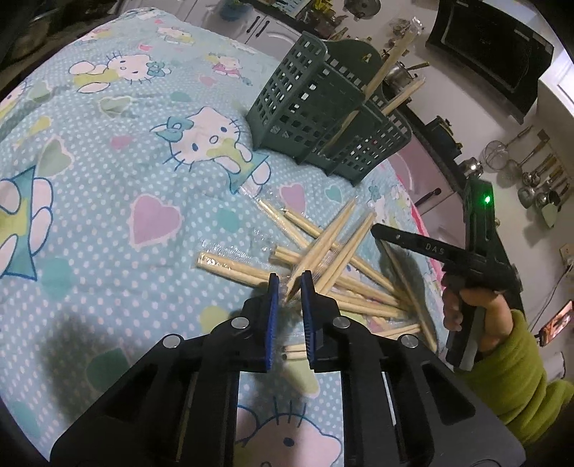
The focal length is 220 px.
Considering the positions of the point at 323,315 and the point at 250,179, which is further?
the point at 250,179

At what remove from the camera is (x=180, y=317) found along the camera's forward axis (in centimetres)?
9.2

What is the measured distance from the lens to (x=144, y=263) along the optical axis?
9.3cm

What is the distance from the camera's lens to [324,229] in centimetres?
20.2

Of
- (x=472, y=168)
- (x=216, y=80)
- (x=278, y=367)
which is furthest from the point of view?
(x=472, y=168)

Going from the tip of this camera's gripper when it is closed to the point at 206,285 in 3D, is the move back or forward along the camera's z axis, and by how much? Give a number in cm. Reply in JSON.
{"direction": "back", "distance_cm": 2.1}

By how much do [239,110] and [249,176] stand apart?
109mm

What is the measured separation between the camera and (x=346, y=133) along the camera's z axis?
22.6cm

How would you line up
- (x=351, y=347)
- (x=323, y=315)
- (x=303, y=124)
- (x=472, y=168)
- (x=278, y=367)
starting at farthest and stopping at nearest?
(x=472, y=168)
(x=303, y=124)
(x=278, y=367)
(x=323, y=315)
(x=351, y=347)

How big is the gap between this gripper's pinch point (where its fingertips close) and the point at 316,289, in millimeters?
27

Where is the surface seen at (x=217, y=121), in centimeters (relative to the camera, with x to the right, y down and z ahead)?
(-6.8, -10.5, 19.1)

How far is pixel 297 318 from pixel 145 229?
106 millimetres

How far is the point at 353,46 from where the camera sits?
0.597 ft

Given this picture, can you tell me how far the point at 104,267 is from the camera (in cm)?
7.8

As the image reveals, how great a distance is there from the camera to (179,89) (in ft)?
0.60

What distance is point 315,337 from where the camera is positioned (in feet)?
0.25

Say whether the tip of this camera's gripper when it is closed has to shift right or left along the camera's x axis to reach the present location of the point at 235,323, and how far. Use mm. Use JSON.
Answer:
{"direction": "left", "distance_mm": 19}

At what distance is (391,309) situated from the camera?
193 mm

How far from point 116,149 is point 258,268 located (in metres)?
0.13

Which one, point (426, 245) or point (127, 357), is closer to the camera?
point (127, 357)

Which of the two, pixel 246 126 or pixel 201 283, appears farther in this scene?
pixel 246 126

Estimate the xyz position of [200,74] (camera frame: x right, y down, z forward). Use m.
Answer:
(-0.114, -0.203, 0.224)

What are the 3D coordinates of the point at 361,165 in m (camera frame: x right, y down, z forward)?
(0.101, -0.085, 0.280)

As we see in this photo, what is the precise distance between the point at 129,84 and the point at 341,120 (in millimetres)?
221

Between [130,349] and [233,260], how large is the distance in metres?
0.08

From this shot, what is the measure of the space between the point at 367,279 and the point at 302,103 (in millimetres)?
178

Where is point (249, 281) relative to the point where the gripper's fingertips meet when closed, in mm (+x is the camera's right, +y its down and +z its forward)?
(-21, -4, -4)
